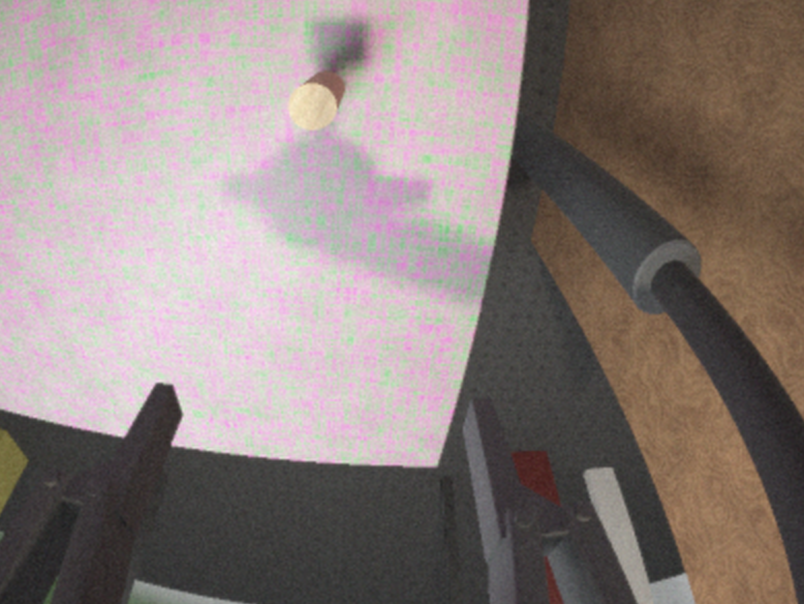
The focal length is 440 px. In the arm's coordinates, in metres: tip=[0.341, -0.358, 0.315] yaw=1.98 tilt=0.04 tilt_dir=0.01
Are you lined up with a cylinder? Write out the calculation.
Cylinder: at (317, 100)
Where the gripper would land: (355, 148)
Error right in the image ≈ -0.020 m
Error up in the image ≈ 0.052 m
Image right, in the arm's axes = (cos(yaw), sin(yaw)) = (cos(1.98), sin(1.98)) = (-0.398, 0.917)
Image up, in the arm's axes = (-sin(yaw), cos(yaw)) = (-0.917, -0.398)
Move = error right × image right + error up × image up = -0.020 × (-0.398, 0.917) + 0.052 × (-0.917, -0.398) = (-0.040, -0.039) m
Target = tip + move = (0.341, -0.358) + (-0.040, -0.039) = (0.301, -0.397) m
Length of the move = √((-0.040)² + (-0.039)²) = 0.056 m
Lined up (within 0.02 m)? 0.056 ≥ 0.02, so no
